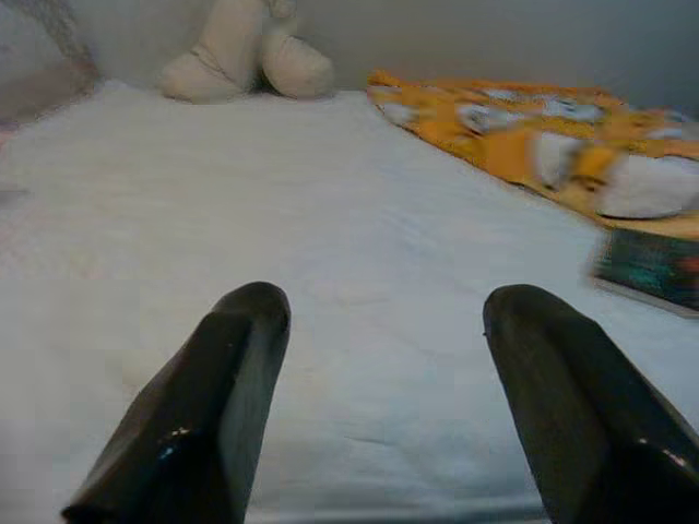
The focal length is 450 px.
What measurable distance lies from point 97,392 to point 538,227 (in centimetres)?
54.7

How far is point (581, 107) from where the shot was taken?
117.0cm

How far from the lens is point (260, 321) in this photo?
3.22 inches

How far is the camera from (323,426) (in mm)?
350

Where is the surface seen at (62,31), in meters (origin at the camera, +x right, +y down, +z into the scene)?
(-0.716, -0.582, 1.088)

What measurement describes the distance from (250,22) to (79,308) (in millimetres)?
925

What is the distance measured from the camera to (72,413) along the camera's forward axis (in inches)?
13.44

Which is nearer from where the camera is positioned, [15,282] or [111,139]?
[15,282]

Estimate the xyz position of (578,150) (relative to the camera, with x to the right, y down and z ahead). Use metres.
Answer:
(0.338, -0.173, 0.660)

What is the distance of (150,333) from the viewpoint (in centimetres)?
40.2

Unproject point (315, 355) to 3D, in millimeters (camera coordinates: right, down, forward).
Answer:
(-33, 79, 391)

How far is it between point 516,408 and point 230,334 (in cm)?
5.8

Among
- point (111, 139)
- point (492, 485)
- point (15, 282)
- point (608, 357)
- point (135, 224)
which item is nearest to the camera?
point (608, 357)

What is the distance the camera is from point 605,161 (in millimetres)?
627

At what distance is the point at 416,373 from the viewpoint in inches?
15.06

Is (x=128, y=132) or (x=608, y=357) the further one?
(x=128, y=132)

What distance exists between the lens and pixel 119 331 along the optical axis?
401 millimetres

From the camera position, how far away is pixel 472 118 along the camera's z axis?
0.853 meters

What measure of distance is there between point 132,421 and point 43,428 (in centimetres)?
34.9

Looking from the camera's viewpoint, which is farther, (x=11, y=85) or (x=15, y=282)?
(x=11, y=85)

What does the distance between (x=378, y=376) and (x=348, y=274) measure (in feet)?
0.473

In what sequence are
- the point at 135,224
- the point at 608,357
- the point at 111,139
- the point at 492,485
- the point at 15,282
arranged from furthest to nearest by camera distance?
the point at 111,139 → the point at 135,224 → the point at 15,282 → the point at 492,485 → the point at 608,357

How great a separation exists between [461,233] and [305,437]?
350 millimetres
